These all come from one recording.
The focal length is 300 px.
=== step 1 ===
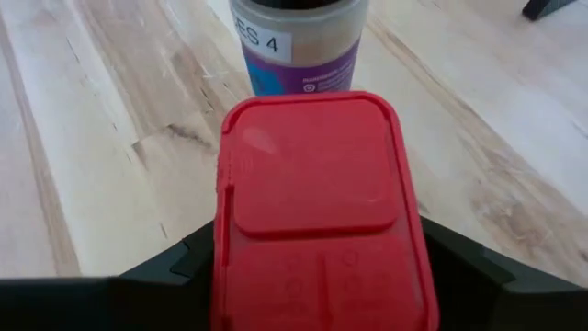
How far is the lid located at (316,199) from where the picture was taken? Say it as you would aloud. three inches
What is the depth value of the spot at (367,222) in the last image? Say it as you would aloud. three inches
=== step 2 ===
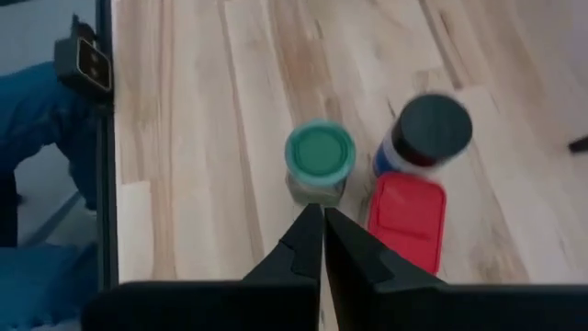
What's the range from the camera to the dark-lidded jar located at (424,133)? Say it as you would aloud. seven inches
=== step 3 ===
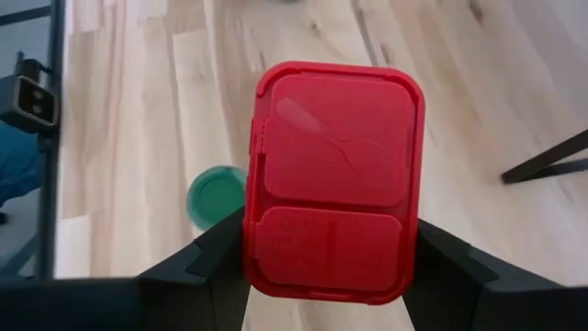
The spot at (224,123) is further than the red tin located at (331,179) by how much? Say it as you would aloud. ten inches
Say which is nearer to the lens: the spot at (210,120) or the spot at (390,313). the spot at (390,313)
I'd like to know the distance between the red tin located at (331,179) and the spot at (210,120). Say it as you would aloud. eleven inches
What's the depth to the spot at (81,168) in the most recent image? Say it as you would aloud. thirteen inches
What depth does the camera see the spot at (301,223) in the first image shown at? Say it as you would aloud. three inches
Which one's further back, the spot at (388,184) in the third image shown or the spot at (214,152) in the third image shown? the spot at (214,152) in the third image shown
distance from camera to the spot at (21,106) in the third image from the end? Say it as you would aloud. seven inches
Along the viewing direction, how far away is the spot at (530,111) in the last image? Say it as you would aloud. twelve inches
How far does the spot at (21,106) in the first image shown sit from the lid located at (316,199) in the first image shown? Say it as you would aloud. eight inches
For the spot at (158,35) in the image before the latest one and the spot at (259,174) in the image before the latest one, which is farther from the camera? the spot at (158,35) in the image before the latest one
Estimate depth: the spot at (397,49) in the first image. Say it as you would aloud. eight inches
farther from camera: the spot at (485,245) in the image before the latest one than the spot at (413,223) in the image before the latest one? yes
